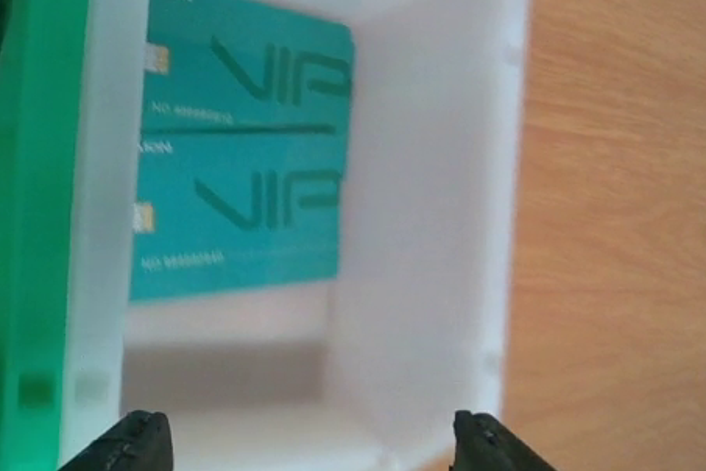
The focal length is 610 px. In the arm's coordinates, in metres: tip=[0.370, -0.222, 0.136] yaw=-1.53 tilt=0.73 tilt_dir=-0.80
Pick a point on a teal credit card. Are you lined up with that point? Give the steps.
Teal credit card: at (247, 97)
Going straight down, the gripper lands at: (108, 334)
Offset right in the picture ≈ 0.042 m
Offset up in the picture ≈ 0.078 m
Picture right, in the arm's axes = (cos(yaw), sin(yaw)) = (cos(-1.53), sin(-1.53)) = (0.041, -0.999)
Picture up, in the arm's axes = (-sin(yaw), cos(yaw)) = (0.999, 0.041)
Move = offset right × picture right + offset up × picture up = 0.042 × (0.041, -0.999) + 0.078 × (0.999, 0.041) = (0.080, -0.039) m
New position = tip + move = (0.370, -0.222) + (0.080, -0.039) = (0.450, -0.261) m
Length of the move = √(0.080² + (-0.039)²) = 0.089 m
Lined up (within 0.02 m)? 0.089 ≥ 0.02, so no
